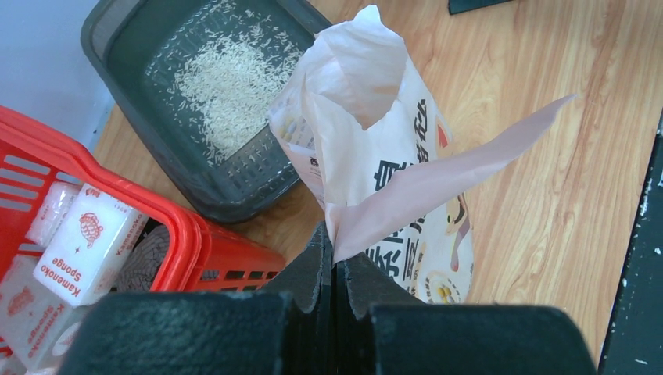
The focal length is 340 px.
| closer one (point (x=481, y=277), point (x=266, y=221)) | point (x=481, y=277) |
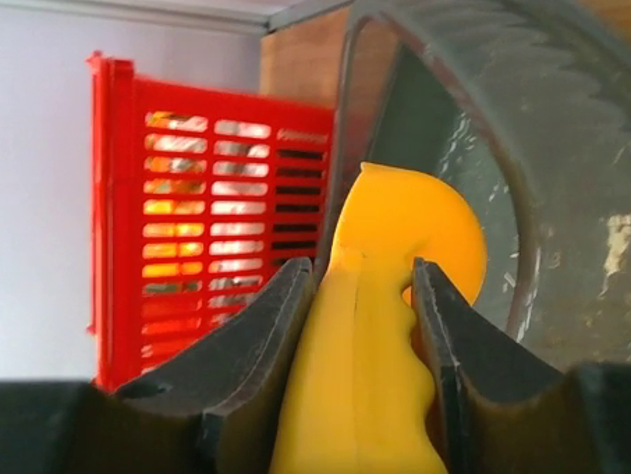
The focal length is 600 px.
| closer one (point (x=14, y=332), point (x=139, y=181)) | point (x=139, y=181) |
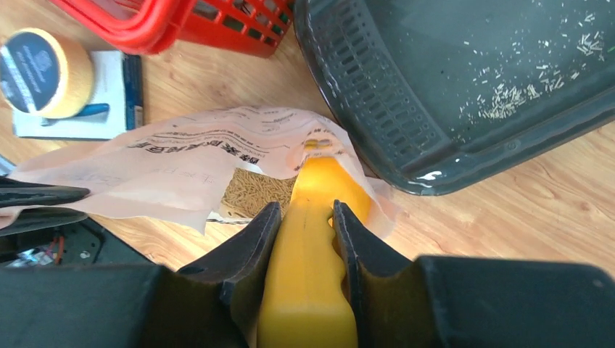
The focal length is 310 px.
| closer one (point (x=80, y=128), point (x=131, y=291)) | point (x=131, y=291) |
